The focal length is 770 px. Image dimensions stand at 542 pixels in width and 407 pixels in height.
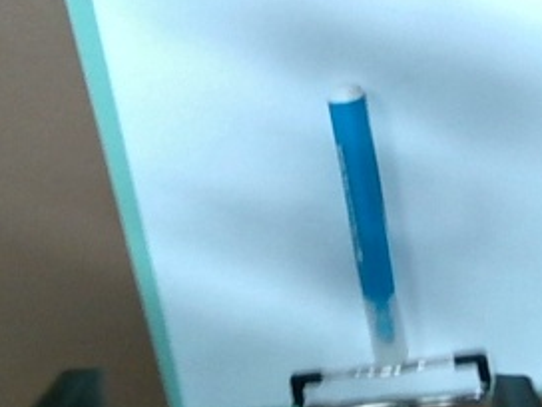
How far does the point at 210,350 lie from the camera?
39.2 cm

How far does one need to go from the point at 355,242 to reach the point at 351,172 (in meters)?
0.035

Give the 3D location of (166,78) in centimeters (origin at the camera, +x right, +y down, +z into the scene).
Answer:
(-4.7, -5.7, 35.1)

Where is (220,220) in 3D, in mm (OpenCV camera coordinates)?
(-23, 7, 369)

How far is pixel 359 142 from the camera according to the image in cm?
33.4

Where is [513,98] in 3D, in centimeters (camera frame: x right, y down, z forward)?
(10.5, -4.5, 32.4)

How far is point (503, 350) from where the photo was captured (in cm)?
36.3

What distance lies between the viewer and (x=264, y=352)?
0.386 metres

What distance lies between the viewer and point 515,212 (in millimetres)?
341

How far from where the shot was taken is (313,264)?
0.367 m

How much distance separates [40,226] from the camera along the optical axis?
38.9 cm

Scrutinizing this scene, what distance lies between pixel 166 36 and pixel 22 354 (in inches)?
7.19

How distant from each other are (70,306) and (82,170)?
0.234 ft

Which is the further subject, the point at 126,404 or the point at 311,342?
the point at 126,404

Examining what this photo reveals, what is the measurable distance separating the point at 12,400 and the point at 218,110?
193 millimetres

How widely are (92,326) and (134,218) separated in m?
0.063

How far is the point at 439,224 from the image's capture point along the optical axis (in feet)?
1.145

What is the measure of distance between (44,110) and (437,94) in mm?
181

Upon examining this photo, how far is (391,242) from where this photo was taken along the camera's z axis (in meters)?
0.356

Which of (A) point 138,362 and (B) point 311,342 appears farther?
(A) point 138,362
